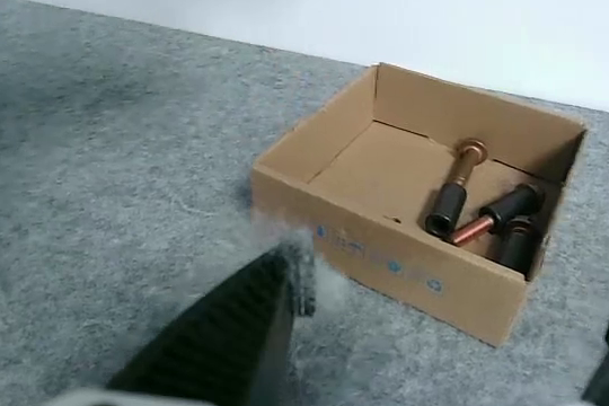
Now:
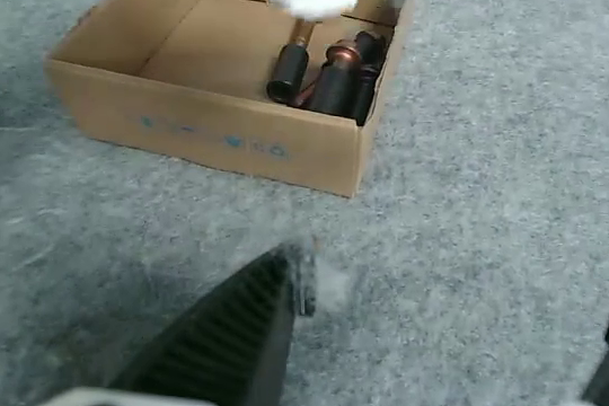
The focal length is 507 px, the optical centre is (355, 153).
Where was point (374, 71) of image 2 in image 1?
[531, 223]
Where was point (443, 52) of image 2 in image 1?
[600, 216]
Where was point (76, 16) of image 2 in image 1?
[265, 123]
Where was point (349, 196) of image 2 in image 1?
[495, 346]
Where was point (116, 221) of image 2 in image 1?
hidden
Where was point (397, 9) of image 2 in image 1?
[555, 165]
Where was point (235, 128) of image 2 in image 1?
[400, 253]
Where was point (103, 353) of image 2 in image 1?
out of view
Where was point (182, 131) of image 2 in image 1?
[348, 245]
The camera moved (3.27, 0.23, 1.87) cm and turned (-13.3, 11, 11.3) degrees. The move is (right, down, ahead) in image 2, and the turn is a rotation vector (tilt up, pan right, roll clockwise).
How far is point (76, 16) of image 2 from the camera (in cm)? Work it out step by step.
Match in image 1: (265, 123)
Lens distortion: small
With the camera's turn undone = (265, 123) rotated by (13.3, -11, -11.3) degrees = (137, 27)
Shift in x = 137 − 76 = 61 px
Pixels from centre = 137 − 355 = -218 px
Depth = (focal length × move right − pixels from centre × move ahead) ÷ shift = (507 × 3.27 − (-218) × 1.87) ÷ 61 = (1657.89 − (-407.66)) ÷ 61 = 2065.55 ÷ 61 = 33.9 cm
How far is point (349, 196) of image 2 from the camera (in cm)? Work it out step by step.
Match in image 1: (495, 346)
Lens distortion: small
With the camera's turn undone = (495, 346) rotated by (13.3, -11, -11.3) degrees = (411, 197)
Shift in x = 411 − 349 = 62 px
Pixels from centre = 411 − 355 = 56 px
Depth = (focal length × move right − pixels from centre × move ahead) ÷ shift = (507 × 3.27 − 56 × 1.87) ÷ 62 = (1657.89 − 104.72) ÷ 62 = 1553.17 ÷ 62 = 25.1 cm
